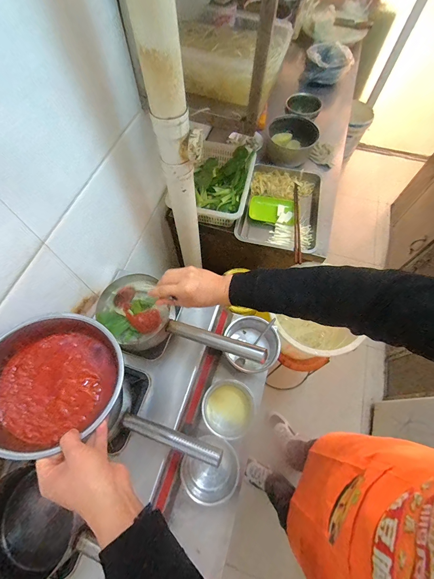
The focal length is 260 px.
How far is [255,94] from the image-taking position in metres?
0.57

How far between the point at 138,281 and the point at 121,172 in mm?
286

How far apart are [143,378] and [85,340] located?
8.75 inches

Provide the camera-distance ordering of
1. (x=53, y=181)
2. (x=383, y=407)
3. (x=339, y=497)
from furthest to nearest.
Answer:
(x=383, y=407)
(x=339, y=497)
(x=53, y=181)

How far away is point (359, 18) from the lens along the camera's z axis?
1598mm

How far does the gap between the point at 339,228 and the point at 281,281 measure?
5.315 ft

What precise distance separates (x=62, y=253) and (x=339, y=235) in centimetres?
172.2

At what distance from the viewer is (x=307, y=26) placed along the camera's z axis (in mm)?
1440

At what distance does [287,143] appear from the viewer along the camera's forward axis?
1119 mm

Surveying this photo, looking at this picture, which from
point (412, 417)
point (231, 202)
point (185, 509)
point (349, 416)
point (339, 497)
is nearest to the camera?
point (339, 497)

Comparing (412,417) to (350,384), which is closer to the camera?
(412,417)

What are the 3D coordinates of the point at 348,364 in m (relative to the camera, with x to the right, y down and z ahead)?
(0.748, 0.425, 1.505)

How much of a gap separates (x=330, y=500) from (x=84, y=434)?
0.55 metres

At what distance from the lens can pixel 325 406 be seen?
1437mm

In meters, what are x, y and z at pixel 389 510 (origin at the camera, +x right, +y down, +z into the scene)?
(0.247, 0.317, 0.379)

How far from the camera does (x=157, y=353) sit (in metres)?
0.68

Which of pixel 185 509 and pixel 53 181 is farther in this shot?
pixel 185 509

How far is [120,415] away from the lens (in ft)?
1.73

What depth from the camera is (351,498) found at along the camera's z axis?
1.567 ft

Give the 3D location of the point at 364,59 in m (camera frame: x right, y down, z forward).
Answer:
(1.038, -1.619, 1.865)

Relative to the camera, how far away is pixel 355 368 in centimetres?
149.9

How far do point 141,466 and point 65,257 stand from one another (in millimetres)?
489

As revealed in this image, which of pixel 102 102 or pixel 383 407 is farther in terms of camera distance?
pixel 383 407
